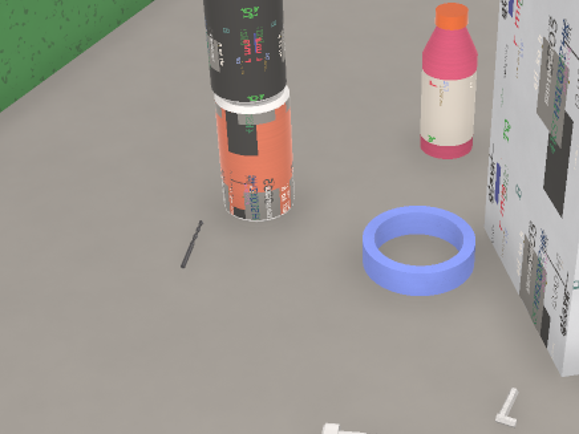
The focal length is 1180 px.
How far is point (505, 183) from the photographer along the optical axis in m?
0.972

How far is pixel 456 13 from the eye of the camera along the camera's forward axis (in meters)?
1.073

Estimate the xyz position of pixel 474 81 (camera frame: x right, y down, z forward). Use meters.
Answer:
(0.174, -0.128, 1.110)

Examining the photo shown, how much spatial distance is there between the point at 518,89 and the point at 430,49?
0.201m

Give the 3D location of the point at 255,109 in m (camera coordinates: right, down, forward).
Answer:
(-0.029, -0.092, 1.003)

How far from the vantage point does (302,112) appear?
122.9 cm

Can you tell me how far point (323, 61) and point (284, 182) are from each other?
297mm

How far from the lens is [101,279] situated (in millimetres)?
1016

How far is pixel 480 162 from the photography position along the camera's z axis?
1138 mm

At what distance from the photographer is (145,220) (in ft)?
3.553

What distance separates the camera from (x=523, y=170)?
3.015ft

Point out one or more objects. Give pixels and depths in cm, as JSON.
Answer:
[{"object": "hex key", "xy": [506, 409], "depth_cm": 86.4}, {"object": "can", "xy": [245, 28], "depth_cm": 95.9}]

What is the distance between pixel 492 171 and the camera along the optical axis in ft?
3.297
